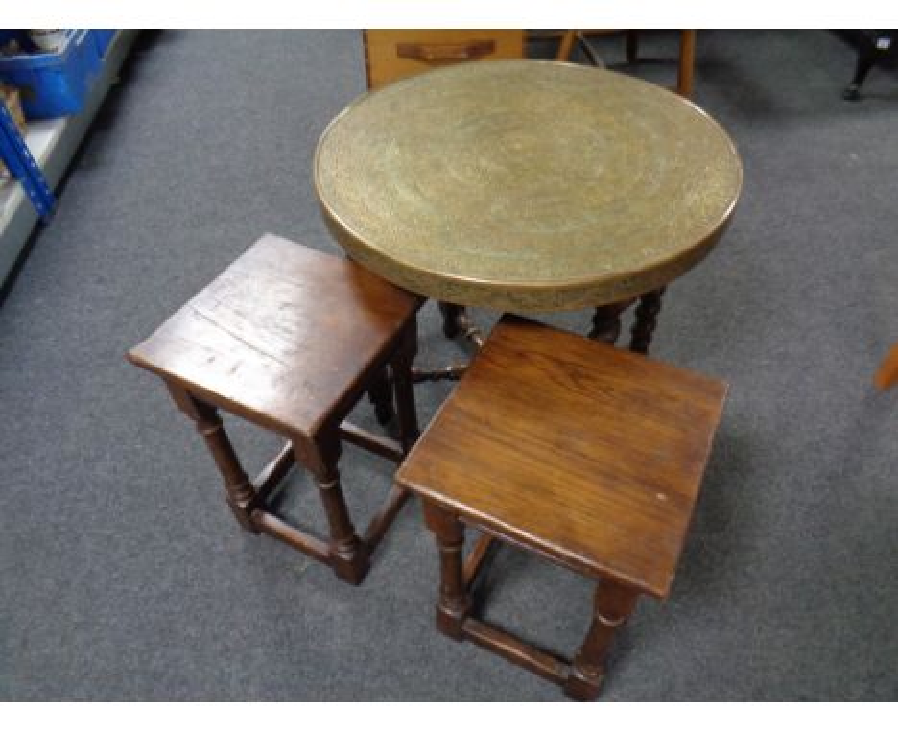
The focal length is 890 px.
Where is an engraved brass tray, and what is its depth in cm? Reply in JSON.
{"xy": [526, 185], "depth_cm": 111.1}
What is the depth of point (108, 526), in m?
1.391
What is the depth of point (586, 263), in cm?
100.4
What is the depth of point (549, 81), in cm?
131.3
